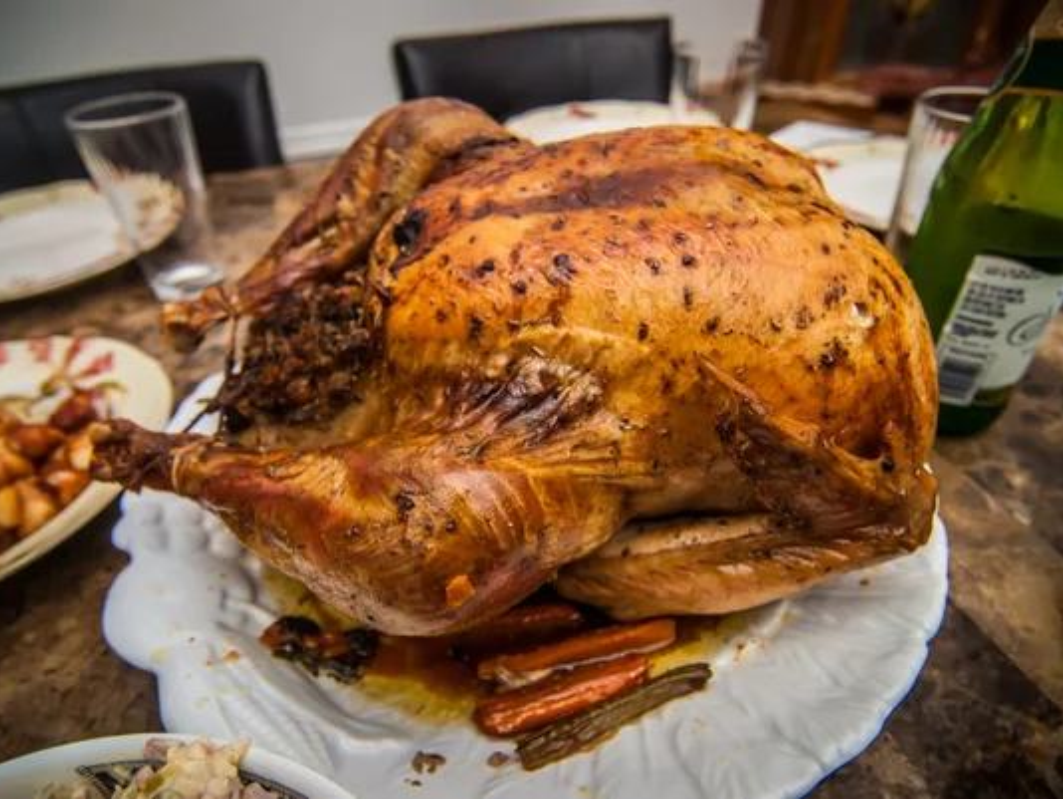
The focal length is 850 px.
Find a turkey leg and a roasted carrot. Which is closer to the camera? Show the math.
Turkey leg: pixel (379, 521), depth ≈ 30.1 cm
Roasted carrot: pixel (580, 650), depth ≈ 35.0 cm
Compare the depths: 30.1 < 35.0
Closer to the camera: turkey leg
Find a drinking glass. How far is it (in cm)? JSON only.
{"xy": [152, 186], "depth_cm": 61.6}
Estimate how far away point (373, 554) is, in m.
0.301
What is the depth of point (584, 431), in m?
0.309
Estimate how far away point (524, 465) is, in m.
0.304
